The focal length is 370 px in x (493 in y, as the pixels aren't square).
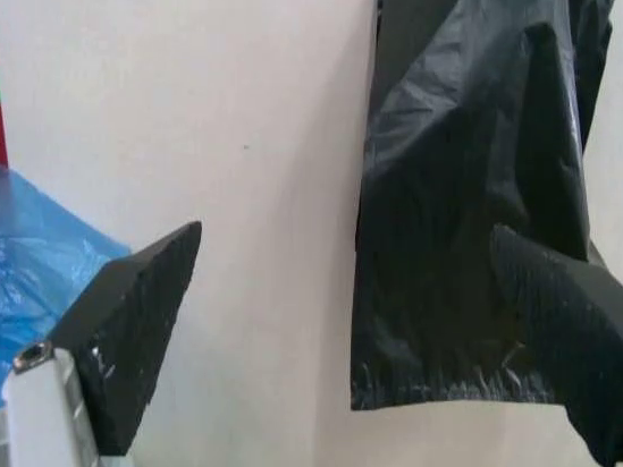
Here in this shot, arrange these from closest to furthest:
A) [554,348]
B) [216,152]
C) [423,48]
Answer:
1. [554,348]
2. [423,48]
3. [216,152]

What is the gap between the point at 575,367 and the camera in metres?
0.086

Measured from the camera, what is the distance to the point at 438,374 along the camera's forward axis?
0.389m

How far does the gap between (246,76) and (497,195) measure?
299 mm

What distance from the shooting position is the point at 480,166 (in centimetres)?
35.8

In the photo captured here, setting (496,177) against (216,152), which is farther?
(216,152)

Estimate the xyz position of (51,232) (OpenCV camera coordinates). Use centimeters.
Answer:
(-30.0, -0.1, 42.2)

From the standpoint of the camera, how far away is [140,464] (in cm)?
56.2

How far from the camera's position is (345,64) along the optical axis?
0.455 metres

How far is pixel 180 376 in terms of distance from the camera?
536mm

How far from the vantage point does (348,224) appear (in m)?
0.510

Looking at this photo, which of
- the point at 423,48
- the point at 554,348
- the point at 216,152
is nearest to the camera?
the point at 554,348

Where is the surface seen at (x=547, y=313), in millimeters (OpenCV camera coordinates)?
(62, 16, 95)

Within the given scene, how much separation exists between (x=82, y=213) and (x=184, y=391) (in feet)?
0.769

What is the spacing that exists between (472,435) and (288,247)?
16.91 inches

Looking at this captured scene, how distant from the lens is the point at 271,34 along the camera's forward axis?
17.13 inches

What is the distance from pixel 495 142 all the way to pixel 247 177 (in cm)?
28.8

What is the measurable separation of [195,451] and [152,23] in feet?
1.523

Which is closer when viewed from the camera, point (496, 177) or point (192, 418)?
point (496, 177)

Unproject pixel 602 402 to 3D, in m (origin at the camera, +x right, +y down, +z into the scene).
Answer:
(0.064, 0.028, 0.079)

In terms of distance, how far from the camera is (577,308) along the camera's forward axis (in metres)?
0.085

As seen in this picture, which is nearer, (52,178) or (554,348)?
(554,348)

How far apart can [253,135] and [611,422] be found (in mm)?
427
